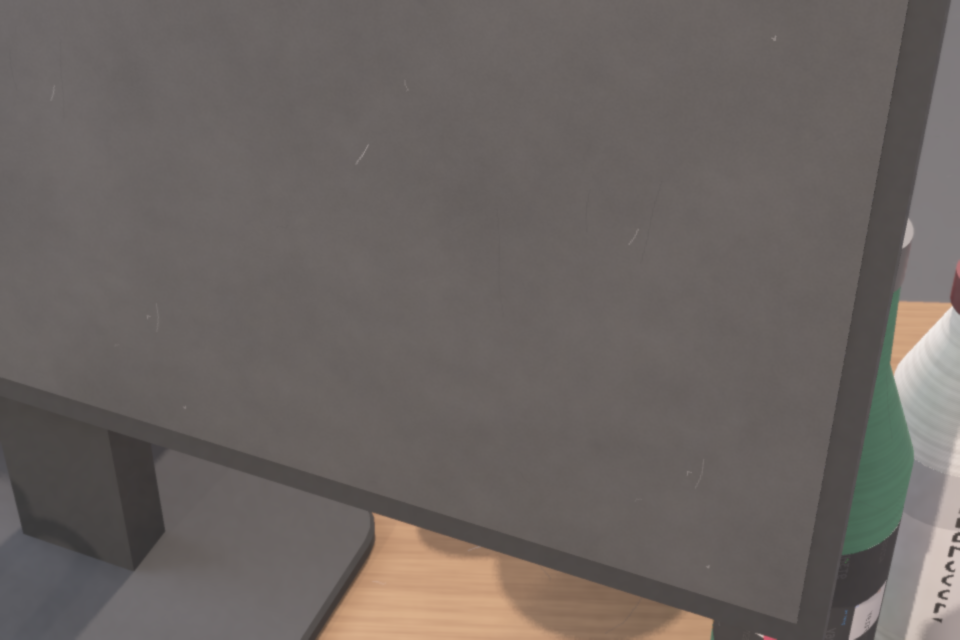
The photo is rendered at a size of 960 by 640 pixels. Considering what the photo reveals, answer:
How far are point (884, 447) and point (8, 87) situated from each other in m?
0.309

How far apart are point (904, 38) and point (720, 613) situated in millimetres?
226

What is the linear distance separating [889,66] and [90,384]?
13.08 inches

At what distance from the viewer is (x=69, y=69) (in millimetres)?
538

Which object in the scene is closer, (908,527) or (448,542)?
(908,527)

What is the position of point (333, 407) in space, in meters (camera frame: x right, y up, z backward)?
(-0.050, -0.030, -0.584)

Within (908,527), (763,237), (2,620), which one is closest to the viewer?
(763,237)

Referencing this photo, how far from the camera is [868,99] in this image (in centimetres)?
43.2

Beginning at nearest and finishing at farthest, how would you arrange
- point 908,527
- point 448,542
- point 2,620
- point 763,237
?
point 763,237, point 908,527, point 2,620, point 448,542

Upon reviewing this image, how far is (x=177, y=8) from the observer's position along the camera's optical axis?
50.6 cm

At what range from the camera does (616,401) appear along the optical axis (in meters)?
0.530

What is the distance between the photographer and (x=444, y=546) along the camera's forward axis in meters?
0.737

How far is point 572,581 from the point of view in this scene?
28.39 inches

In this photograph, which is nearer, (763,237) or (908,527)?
(763,237)

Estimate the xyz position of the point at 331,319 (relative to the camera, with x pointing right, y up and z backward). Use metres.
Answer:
(-0.049, 0.000, -0.559)

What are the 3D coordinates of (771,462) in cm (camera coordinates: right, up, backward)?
(8.9, -4.3, -51.9)

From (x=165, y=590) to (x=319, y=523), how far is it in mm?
72

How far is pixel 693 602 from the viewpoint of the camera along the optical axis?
1.875 feet

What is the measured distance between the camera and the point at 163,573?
71.1 cm

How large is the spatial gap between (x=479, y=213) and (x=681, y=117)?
0.076 metres

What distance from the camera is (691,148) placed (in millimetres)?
462

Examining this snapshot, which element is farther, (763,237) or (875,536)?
(875,536)

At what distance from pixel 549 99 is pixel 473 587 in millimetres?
302
